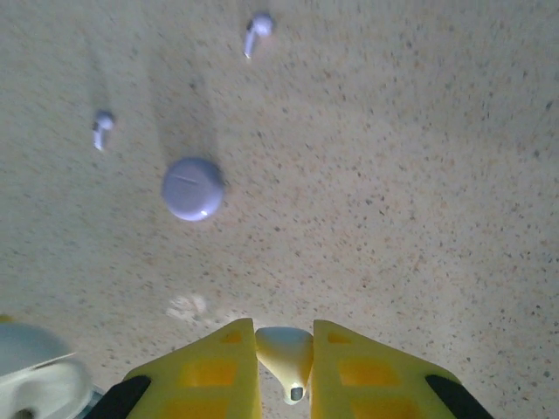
The spot at pixel column 12, row 177 is how far from the camera?
[A] 14.9 cm
[B] 32.7 cm
[C] 71.5 cm
Answer: [B] 32.7 cm
What's the range from the camera to the spot at pixel column 515, row 370?
[A] 46.8 cm
[B] 22.5 cm
[C] 97.2 cm
Answer: [B] 22.5 cm
Say whether the spot at pixel column 514, row 253 is located less than 40 cm from the camera that shot this.
[A] Yes
[B] No
Answer: [A] Yes
how far away is the spot at pixel column 332, row 180 from the camera in this shot
[A] 49.8 cm
[B] 25.3 cm
Answer: [B] 25.3 cm
So how far away from us is the spot at pixel column 309, row 271 in this picture?
[A] 48.4 cm
[B] 91.0 cm
[C] 13.7 cm
[D] 25.8 cm
Answer: [D] 25.8 cm
Could you estimate how far the spot at pixel column 194, row 293 is from the camera?
[A] 28.1 cm
[B] 5.2 cm
[C] 16.0 cm
[D] 9.1 cm
Answer: [A] 28.1 cm
I want to know how far the spot at pixel column 264, row 37 is from the camera.
[A] 26.3 cm
[B] 17.2 cm
Answer: [A] 26.3 cm
